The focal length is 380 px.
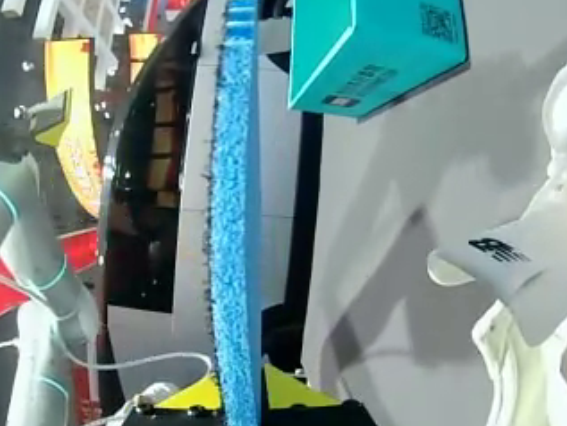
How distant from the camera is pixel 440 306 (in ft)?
1.320

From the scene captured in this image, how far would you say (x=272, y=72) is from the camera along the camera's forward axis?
103.42 inches

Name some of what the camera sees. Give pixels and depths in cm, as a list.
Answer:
- insole (236, 231): 5.8 cm

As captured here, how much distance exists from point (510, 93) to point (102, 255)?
8.881ft

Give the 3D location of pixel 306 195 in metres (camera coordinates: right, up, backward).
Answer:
(0.167, 0.123, -2.728)

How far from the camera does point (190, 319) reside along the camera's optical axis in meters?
2.583

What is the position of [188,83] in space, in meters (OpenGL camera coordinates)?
(-0.663, 0.937, -2.553)

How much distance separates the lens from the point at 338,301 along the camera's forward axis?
29.83 inches

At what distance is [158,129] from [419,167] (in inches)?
93.92

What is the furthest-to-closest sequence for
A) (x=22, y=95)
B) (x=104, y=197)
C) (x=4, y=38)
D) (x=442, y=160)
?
(x=22, y=95)
(x=4, y=38)
(x=104, y=197)
(x=442, y=160)

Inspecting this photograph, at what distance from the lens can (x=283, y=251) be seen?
2.727 metres

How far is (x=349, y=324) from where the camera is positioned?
2.261 feet

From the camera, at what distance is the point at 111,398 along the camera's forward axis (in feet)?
8.302

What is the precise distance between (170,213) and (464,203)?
2.429 meters

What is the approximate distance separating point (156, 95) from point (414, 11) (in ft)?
8.182

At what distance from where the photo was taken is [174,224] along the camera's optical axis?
2605 mm

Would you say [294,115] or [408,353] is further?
[294,115]
